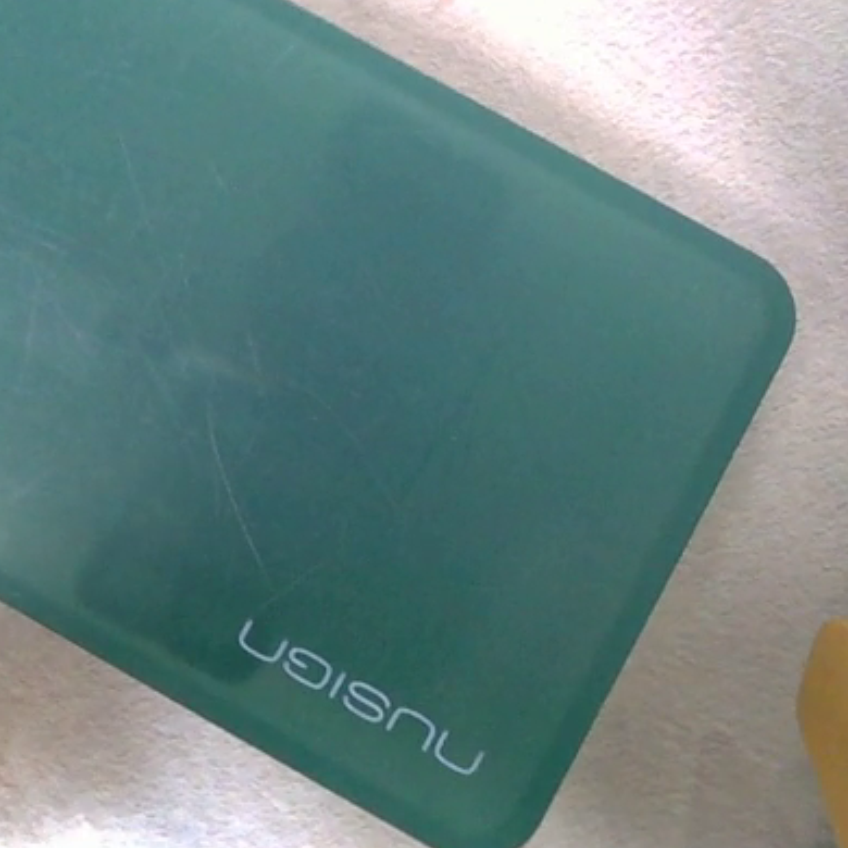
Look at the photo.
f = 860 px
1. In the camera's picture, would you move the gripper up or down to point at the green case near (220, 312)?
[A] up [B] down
[A]
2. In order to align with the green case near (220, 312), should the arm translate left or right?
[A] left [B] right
[A]
